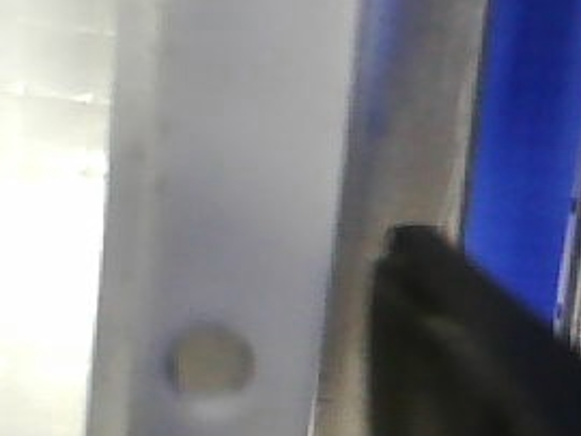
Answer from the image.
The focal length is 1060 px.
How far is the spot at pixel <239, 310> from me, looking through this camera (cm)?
From where the picture was taken, the spot at pixel <239, 310> is about 9.3cm away.
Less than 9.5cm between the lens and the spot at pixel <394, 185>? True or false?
false
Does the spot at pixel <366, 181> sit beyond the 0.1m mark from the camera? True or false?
true
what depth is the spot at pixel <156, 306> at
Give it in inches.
In this image, the depth of the spot at pixel <156, 306> is roughly 3.7in.
